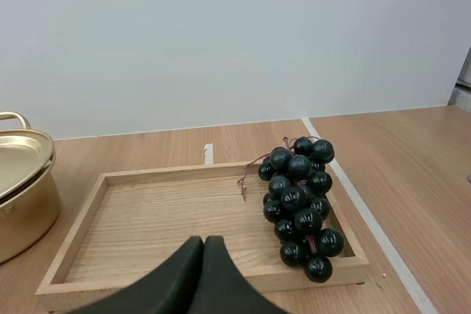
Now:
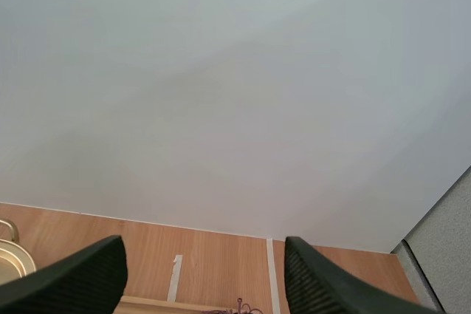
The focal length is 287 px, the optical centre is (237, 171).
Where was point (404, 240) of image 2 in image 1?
[459, 84]
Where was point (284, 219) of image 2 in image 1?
[314, 82]
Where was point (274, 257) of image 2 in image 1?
[315, 128]
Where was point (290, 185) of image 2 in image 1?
[308, 27]
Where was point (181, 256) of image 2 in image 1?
[211, 144]
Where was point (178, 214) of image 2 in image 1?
[198, 108]
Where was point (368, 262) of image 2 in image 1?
[424, 115]
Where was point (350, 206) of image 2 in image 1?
[384, 42]
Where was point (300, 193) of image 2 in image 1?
[323, 38]
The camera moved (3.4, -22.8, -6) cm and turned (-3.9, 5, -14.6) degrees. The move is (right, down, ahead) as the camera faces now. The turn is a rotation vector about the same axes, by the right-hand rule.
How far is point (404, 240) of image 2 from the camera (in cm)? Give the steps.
Same point in image 1: (459, 84)
Lens distortion: small
Corrected for the turn = (459, 84) rotated by (3.9, -5, 14.6) degrees = (441, 122)
Shift in y = 122 - 240 = -118 px
Pixels from centre = 122 - 171 = -49 px
Depth = (focal length * move down - pixels from centre * move ahead) / shift = (287 * (-22.8) - (-49) * (-6)) / (-118) = (-6543.6 - 294) / (-118) = -6837.6 / (-118) = 57.9 cm
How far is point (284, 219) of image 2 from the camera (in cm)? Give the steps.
Same point in image 1: (314, 82)
Lens distortion: small
Corrected for the turn = (314, 82) rotated by (3.9, -5, 14.6) degrees = (311, 82)
Shift in y = 82 - 219 = -137 px
Pixels from centre = 82 - 171 = -89 px
Depth = (focal length * move down - pixels from centre * move ahead) / shift = (287 * (-22.8) - (-89) * (-6)) / (-137) = (-6543.6 - 534) / (-137) = -7077.6 / (-137) = 51.7 cm
